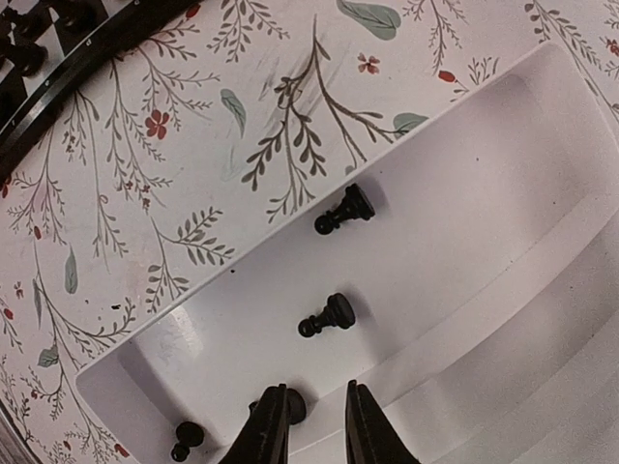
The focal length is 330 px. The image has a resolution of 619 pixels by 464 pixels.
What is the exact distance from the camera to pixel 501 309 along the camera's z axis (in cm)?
13.9

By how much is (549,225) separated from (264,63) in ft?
0.522

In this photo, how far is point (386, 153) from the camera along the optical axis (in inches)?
5.44

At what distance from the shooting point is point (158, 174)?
0.141 m

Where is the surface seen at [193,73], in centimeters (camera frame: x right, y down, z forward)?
(-5.5, -7.4, 13.7)

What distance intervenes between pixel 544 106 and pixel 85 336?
277mm

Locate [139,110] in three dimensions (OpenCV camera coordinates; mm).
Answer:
(-84, -58, 139)

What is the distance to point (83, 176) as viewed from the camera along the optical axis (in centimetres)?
14.2

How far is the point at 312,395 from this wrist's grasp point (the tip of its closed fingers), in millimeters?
58

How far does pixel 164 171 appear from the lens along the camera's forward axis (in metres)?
0.141

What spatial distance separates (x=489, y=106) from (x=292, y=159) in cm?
9.8

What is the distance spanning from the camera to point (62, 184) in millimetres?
143

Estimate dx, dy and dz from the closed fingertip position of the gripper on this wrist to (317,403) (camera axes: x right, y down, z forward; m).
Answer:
(0.002, 0.030, 0.049)

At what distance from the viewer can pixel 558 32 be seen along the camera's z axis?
12.9 cm

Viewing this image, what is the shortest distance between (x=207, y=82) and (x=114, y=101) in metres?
0.052

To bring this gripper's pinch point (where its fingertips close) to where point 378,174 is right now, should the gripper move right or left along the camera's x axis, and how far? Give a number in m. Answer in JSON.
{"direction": "right", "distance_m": 0.028}

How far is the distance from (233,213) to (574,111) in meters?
0.171

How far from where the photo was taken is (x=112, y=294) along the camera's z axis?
0.147 meters

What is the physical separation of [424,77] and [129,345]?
19.8 cm

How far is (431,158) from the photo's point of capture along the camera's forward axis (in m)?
0.137

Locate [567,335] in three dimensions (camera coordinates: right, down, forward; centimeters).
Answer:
(14.3, 5.9, 14.0)

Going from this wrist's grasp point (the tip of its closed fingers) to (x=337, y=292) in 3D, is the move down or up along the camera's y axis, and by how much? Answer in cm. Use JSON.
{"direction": "up", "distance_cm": 2.5}
